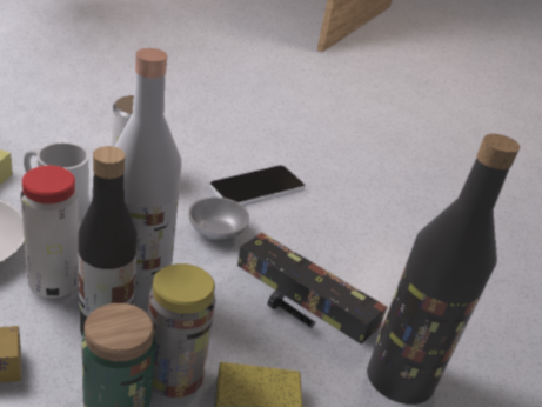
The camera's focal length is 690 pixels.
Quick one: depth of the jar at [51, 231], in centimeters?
72.6 cm
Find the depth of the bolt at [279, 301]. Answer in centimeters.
82.8 cm
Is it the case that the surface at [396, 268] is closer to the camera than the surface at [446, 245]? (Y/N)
N
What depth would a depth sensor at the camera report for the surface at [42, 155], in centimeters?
89.9 cm
